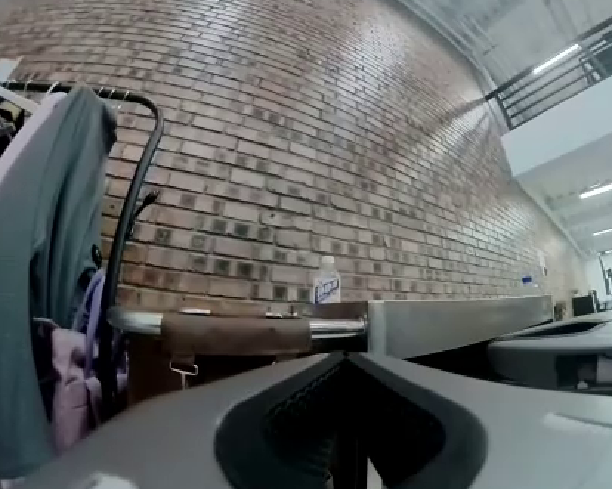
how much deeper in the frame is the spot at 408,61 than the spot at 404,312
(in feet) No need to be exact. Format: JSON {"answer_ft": 4}
